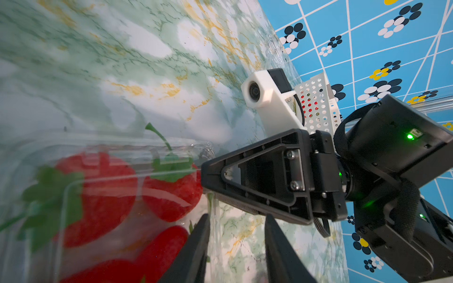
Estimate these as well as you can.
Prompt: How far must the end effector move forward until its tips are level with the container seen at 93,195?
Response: 0.7 centimeters

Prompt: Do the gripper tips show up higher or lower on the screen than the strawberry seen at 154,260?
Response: higher

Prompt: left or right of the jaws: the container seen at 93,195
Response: left

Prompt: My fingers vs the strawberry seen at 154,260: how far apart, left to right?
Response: 5.4 centimeters to the left

